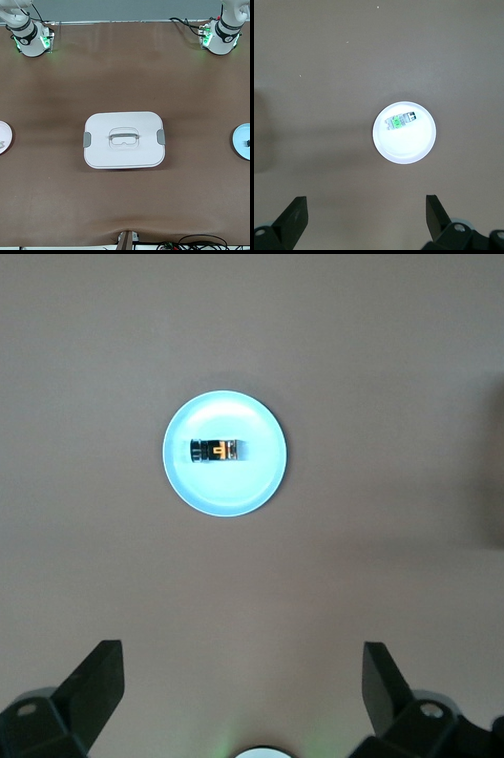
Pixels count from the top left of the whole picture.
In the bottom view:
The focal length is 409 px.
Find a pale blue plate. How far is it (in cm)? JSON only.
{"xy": [223, 491], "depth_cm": 62.3}
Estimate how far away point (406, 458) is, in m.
0.594
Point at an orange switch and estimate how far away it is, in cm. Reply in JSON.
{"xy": [216, 451], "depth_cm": 58.1}
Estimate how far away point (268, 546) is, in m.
0.639
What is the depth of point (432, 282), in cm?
54.5
